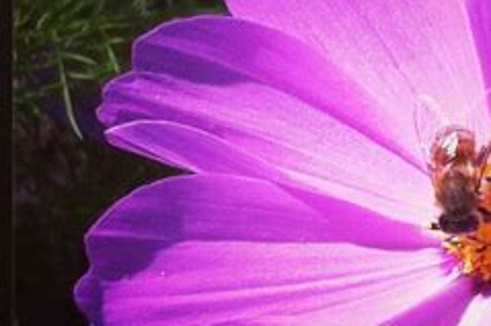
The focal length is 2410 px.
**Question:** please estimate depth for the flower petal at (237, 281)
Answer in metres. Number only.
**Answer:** 0.24

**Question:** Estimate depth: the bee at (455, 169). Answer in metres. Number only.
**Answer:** 0.23

